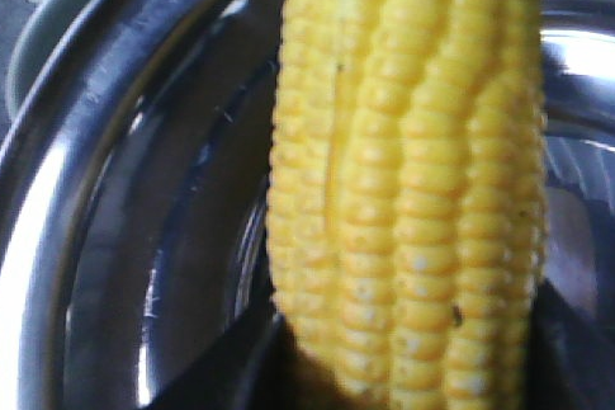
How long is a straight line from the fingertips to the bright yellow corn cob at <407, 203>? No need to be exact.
4 centimetres.
